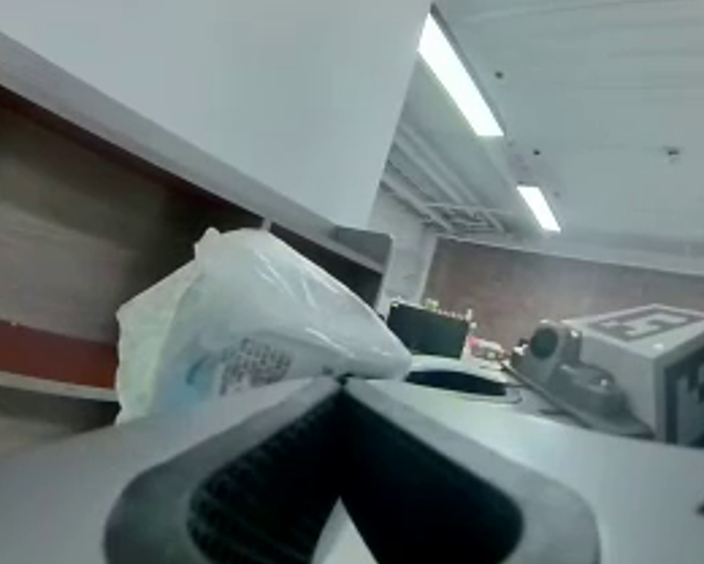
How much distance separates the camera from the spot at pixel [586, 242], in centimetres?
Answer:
From the lens, the spot at pixel [586, 242] is about 452.9 centimetres away.
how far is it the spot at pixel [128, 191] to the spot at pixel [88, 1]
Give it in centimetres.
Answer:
The segment joining the spot at pixel [128, 191] and the spot at pixel [88, 1] has a length of 22.2 centimetres.
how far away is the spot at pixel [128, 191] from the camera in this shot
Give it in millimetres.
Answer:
The spot at pixel [128, 191] is at a depth of 425 millimetres.
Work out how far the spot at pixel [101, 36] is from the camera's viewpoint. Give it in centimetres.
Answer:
The distance between the lens and the spot at pixel [101, 36] is 35.1 centimetres.
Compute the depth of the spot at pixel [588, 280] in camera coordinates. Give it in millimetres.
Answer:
From where the picture was taken, the spot at pixel [588, 280] is about 4609 millimetres away.
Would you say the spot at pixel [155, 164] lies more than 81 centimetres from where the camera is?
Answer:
No
